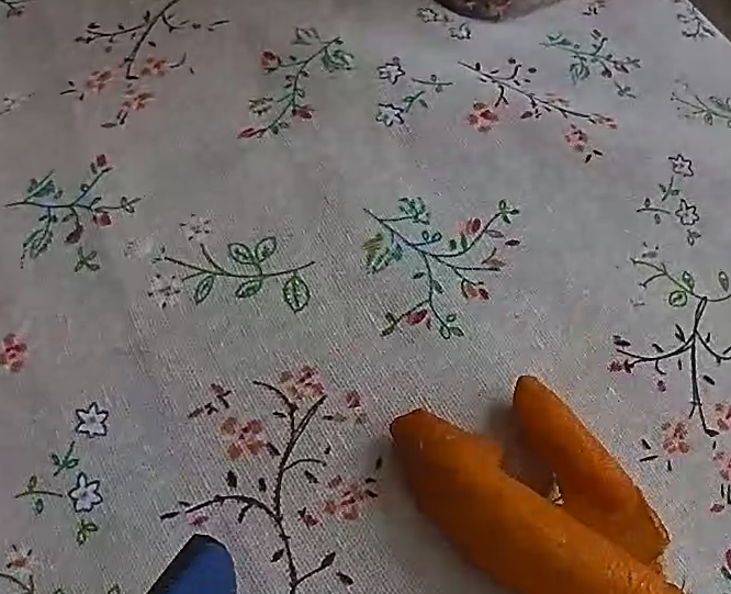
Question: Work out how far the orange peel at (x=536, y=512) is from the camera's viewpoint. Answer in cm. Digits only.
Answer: 14

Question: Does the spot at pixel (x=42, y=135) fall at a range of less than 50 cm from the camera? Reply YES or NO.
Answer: YES

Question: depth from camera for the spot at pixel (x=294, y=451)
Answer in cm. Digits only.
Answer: 16

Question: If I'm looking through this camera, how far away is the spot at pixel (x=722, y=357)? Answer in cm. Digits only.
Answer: 18

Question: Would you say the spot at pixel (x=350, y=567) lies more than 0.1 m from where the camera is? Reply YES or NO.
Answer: YES

